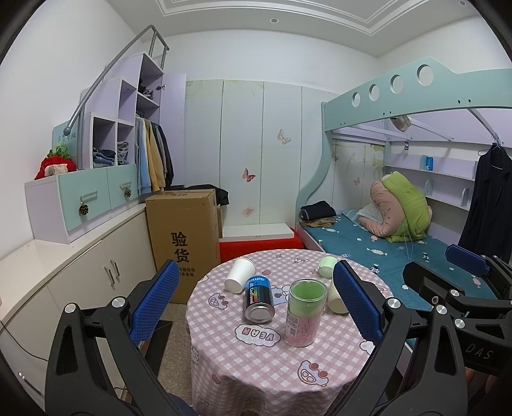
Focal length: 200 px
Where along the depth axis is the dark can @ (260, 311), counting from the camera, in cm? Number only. 37.1
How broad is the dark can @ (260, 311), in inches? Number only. 2.2
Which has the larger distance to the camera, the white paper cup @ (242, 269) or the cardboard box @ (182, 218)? cardboard box
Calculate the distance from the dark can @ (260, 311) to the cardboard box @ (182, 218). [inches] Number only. 36.8
